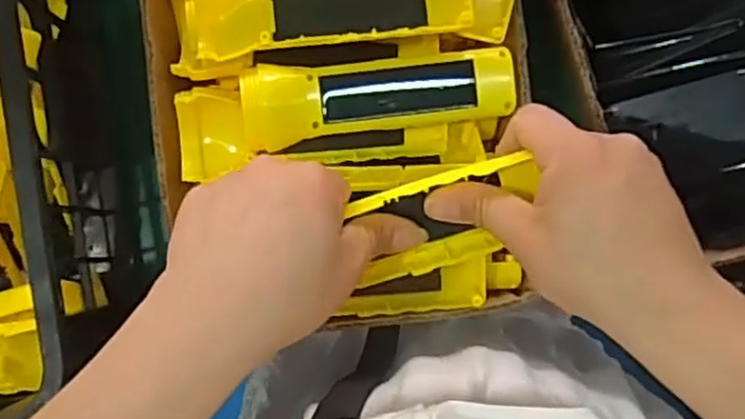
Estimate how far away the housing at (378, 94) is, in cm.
42.2
